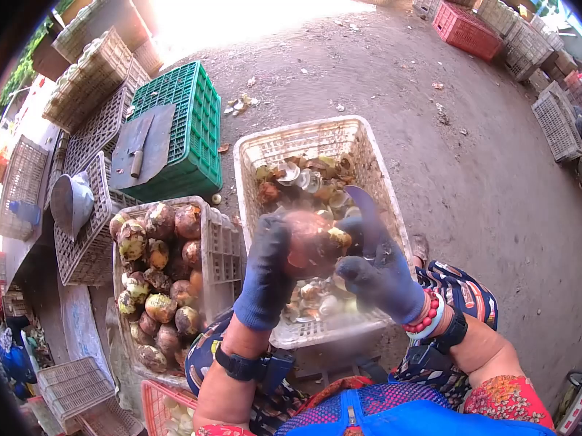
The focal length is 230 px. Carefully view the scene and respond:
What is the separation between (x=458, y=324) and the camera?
20.5 centimetres

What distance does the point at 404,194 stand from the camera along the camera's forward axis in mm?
780

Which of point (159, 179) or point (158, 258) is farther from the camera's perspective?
point (159, 179)

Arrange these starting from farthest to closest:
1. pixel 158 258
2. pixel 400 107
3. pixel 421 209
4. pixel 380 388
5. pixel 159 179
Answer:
pixel 400 107, pixel 421 209, pixel 159 179, pixel 158 258, pixel 380 388

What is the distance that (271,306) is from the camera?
0.264 metres

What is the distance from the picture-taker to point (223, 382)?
0.741ft

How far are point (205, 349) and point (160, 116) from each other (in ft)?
2.404

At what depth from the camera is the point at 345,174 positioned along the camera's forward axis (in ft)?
2.408

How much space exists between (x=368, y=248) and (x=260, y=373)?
0.225 meters

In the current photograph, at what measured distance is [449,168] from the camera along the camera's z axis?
2.592ft

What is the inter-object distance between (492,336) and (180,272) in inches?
27.22

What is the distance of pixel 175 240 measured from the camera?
1.725ft

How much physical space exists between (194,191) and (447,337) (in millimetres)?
839

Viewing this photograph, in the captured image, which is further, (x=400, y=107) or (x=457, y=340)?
(x=400, y=107)

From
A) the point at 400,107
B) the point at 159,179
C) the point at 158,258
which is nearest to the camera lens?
the point at 158,258

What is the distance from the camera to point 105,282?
2.479 ft

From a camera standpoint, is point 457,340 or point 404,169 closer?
point 457,340

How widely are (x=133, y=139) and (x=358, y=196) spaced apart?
2.599 feet

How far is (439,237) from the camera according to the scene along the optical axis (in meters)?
0.724

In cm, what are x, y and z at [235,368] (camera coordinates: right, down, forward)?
(-7.5, 18.8, 23.2)

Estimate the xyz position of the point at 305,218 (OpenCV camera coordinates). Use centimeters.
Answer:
(1.6, 0.1, 25.6)

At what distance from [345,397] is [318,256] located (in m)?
0.222

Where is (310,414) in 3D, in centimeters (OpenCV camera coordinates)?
(2.0, 27.4, 22.2)
